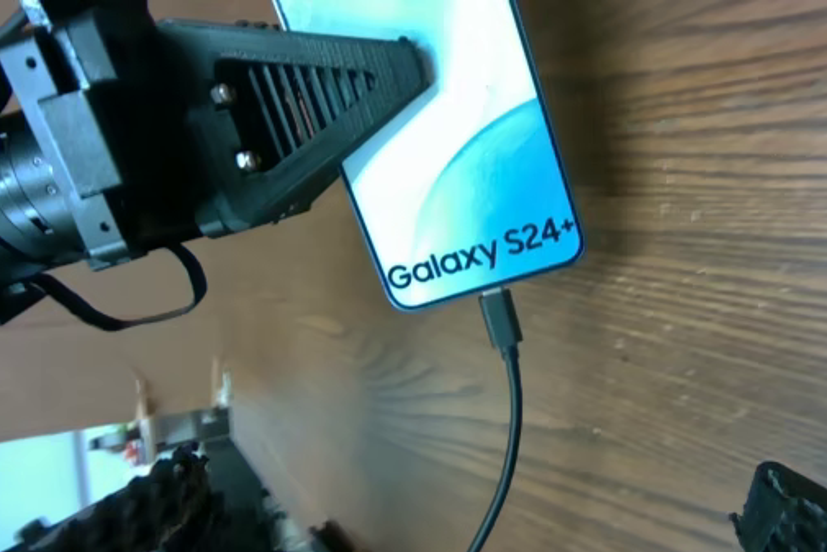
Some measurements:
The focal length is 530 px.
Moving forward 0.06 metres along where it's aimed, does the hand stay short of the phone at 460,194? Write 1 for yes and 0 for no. 1
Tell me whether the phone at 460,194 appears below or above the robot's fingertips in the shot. above
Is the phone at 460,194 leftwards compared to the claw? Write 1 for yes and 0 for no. 1
